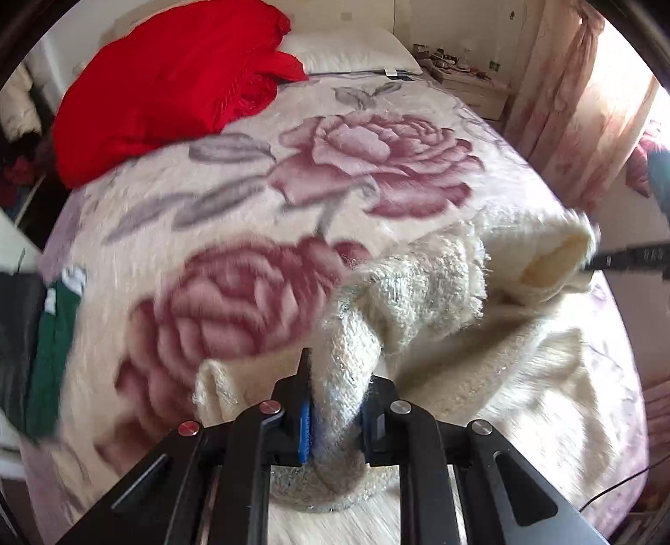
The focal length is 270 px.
foreground pick, the spot at [260, 197] vs the nightstand ... the spot at [260, 197]
floral blanket pixel ... [374, 156]
